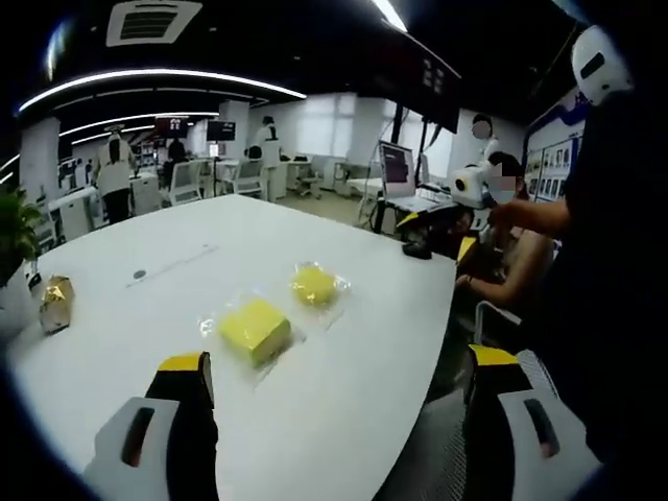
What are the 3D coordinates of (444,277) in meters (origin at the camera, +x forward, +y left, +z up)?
(0.547, -0.287, -0.072)

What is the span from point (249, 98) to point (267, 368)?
7.078 metres

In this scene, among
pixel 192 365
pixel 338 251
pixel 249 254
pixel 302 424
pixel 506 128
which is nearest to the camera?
pixel 192 365

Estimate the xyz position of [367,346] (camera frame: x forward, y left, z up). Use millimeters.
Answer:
(318, -46, -148)

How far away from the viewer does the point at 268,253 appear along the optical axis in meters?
0.558

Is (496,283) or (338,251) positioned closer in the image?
(338,251)

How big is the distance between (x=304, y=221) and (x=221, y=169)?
3.404 metres

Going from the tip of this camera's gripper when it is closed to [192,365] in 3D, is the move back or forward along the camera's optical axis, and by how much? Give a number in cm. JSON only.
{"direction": "back", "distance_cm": 5.1}

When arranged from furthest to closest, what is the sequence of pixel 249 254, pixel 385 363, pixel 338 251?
pixel 338 251 → pixel 249 254 → pixel 385 363

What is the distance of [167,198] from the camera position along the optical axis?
2078 millimetres

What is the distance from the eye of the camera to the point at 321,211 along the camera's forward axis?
3.727 metres

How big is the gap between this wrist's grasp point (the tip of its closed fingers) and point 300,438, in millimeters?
165

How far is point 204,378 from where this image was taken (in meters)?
0.071

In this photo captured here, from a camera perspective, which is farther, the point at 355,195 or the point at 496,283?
the point at 355,195

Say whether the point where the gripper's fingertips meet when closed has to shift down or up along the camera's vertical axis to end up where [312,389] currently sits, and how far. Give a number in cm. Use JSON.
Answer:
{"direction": "down", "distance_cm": 12.5}

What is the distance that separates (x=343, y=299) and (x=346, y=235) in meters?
0.342

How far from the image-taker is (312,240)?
663mm

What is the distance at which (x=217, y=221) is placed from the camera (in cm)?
72.1

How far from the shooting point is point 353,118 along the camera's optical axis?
4.377 metres

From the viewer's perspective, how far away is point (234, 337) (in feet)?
0.810

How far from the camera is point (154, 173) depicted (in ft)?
6.597

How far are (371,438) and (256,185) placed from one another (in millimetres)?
3191

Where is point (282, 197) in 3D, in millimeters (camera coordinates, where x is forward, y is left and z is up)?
(4332, 1135, 1072)

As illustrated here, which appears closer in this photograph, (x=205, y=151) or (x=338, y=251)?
(x=338, y=251)

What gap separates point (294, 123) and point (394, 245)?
5.548m

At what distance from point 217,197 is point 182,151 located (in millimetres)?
1963

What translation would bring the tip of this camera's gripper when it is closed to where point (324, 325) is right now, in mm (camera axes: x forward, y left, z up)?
(227, 20, -73)
